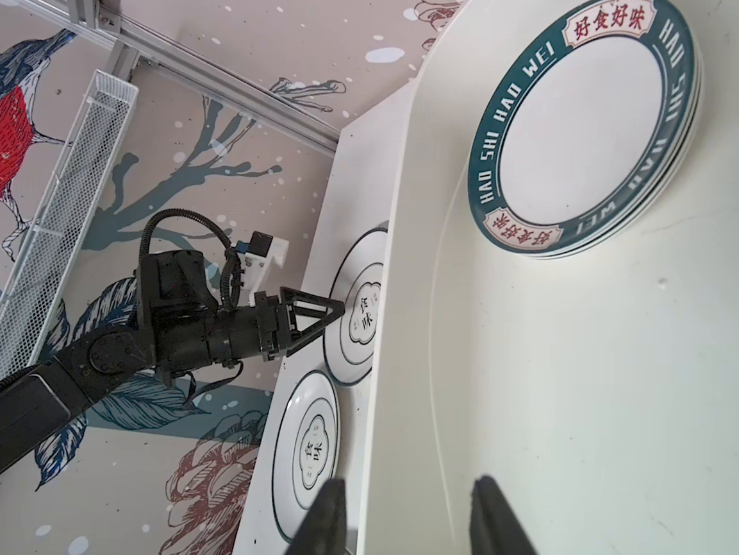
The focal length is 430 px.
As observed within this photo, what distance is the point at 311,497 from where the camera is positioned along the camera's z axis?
53.5 centimetres

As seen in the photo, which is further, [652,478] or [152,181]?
[152,181]

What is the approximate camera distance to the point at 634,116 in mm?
251

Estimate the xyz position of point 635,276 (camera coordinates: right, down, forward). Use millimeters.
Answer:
(163, -1, 250)

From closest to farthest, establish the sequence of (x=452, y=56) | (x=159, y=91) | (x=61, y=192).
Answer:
(x=452, y=56) → (x=61, y=192) → (x=159, y=91)

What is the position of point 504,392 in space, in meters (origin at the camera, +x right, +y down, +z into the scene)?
(0.102, 0.080, 0.319)

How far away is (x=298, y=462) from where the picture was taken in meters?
0.58

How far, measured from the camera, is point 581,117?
289mm

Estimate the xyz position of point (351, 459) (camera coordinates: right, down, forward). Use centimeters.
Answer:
(-1.6, 18.3, 48.6)

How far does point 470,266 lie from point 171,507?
2.117ft

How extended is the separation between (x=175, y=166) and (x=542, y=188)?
633 millimetres

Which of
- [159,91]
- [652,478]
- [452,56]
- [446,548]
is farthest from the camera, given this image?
[159,91]

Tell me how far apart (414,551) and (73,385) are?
34.3 cm

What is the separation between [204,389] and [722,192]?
0.74 meters

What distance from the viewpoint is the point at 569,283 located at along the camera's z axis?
290 millimetres

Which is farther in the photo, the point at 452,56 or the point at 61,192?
the point at 61,192

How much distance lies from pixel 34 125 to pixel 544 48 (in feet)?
2.31

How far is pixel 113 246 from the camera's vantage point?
2.302 feet

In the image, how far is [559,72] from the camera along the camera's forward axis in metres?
0.32

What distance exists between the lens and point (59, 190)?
2.073ft

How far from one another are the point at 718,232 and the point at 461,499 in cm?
23.0

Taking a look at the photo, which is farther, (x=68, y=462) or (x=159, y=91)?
(x=159, y=91)

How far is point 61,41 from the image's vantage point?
669mm
